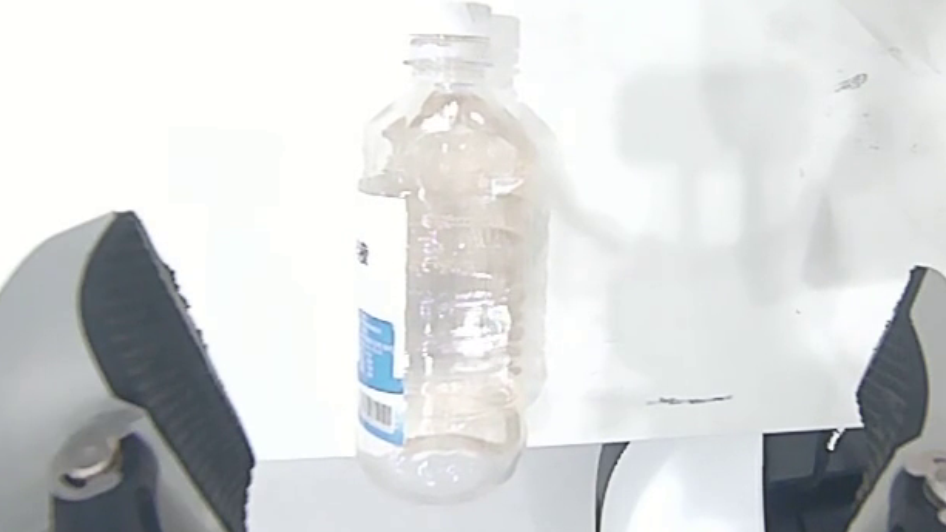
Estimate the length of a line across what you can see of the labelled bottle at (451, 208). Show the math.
Real span ≈ 18.8 cm
Endpoints: (451, 5), (451, 500)
Span in pixels = 500 − 5 = 495 px
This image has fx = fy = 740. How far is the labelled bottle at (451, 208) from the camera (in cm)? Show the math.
Depth = focal length × real span ÷ span in pixels = 740 × 18.8 ÷ 495 = 28.1 cm
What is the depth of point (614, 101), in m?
0.294
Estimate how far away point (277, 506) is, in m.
1.048
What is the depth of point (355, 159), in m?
0.306
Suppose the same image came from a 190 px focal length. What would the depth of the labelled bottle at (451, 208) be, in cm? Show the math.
Depth = focal length × real span ÷ span in pixels = 190 × 18.8 ÷ 495 = 7.2 cm
